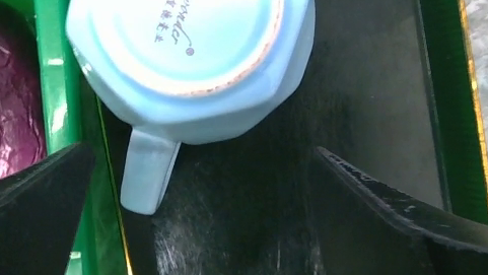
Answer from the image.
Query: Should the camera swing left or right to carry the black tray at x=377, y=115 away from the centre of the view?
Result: left
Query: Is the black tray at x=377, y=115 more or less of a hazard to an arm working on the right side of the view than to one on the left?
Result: more
